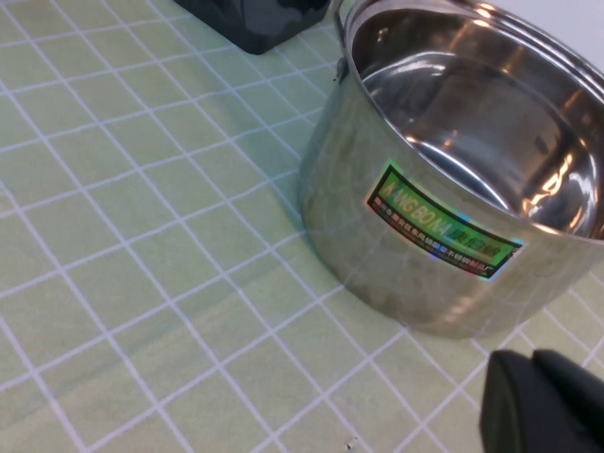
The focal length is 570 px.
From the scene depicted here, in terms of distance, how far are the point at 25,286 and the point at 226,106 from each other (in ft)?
0.706

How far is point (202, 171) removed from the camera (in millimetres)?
407

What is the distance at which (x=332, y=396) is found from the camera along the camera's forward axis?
0.338 m

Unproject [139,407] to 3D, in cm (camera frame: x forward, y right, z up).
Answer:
(29.6, -8.3, -8.7)

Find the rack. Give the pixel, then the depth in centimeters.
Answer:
[256,19], 53.6 centimeters

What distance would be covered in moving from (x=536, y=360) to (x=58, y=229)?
29.9cm

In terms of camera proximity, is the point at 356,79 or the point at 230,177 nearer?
the point at 356,79

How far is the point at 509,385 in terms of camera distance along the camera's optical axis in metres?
0.101

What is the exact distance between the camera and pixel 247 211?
0.400 metres

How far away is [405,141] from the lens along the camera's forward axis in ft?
0.971

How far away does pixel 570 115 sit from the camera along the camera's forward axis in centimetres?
43.1

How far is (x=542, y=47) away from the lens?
0.427 metres

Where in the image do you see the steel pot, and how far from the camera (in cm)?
(377, 236), 34.3 cm

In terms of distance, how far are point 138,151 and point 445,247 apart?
218 millimetres

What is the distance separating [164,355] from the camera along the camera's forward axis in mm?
317

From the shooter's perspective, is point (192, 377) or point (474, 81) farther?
point (474, 81)

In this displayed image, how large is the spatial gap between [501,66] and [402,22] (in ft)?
0.294

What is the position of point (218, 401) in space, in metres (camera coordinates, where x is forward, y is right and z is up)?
(0.312, -0.044, -0.088)
